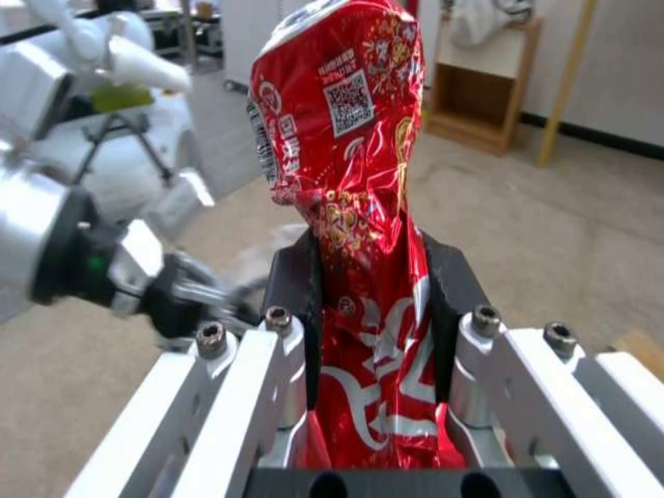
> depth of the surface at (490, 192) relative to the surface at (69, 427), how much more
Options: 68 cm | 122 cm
68 cm
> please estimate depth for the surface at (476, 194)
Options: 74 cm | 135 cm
135 cm
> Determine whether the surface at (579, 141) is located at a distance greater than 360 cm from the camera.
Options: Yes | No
No
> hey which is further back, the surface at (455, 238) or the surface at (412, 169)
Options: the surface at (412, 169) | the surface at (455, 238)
the surface at (412, 169)
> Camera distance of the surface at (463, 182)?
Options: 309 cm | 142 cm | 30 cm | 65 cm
142 cm
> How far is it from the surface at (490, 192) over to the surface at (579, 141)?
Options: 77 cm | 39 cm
77 cm
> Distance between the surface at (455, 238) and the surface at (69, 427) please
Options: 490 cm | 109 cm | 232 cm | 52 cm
109 cm
